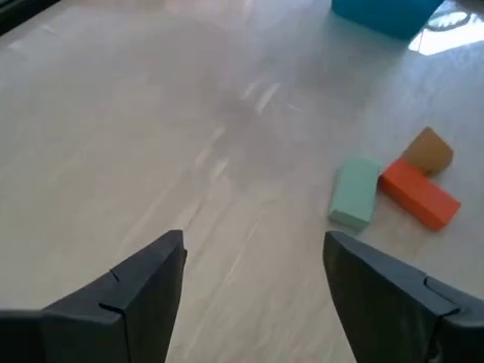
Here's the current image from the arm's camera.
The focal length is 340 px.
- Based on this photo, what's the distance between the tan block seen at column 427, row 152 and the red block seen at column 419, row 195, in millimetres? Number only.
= 39
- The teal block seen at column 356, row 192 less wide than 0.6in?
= Nope.
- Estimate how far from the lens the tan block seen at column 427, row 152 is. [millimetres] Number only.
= 276
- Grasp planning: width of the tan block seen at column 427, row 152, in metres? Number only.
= 0.035
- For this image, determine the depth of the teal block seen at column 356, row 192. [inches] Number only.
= 10.3
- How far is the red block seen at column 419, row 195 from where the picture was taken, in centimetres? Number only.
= 26.5
